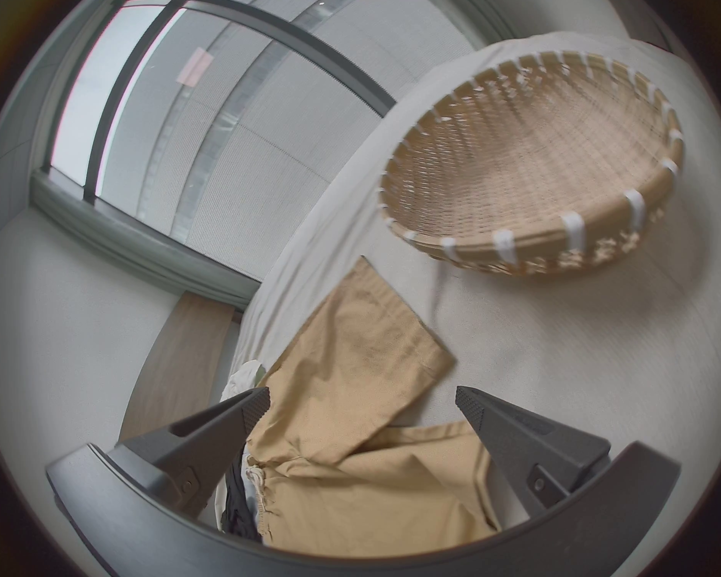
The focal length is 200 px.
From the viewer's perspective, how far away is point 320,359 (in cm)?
27.8

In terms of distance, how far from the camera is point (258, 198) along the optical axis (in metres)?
1.041

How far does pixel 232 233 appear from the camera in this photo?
111.1cm

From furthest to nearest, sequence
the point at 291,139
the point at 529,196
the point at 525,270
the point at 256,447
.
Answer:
1. the point at 291,139
2. the point at 256,447
3. the point at 529,196
4. the point at 525,270

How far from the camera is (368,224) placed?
14.48 inches

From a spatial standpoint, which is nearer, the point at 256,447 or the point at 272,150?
the point at 256,447

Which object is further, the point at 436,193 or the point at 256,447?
the point at 256,447

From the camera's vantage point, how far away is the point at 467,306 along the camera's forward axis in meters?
0.156

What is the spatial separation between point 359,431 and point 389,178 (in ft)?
0.860

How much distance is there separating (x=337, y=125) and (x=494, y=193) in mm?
1130

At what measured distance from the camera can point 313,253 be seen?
22.11 inches

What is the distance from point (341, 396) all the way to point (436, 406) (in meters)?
0.130

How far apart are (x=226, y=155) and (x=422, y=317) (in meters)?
1.311

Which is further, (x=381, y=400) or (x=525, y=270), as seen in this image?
(x=381, y=400)

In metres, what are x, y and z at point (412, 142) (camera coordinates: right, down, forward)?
(0.066, -0.183, 0.211)

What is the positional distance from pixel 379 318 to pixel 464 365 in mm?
117

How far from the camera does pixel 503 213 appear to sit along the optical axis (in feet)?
0.516

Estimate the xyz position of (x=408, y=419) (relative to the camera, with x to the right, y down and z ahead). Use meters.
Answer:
(0.042, 0.114, 0.150)

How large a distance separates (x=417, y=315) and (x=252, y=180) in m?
1.225

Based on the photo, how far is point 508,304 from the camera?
0.127 metres

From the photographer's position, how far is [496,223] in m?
0.158

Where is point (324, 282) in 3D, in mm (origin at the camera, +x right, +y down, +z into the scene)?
(-75, -12, 410)

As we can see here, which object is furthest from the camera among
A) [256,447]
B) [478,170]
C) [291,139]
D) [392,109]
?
[291,139]
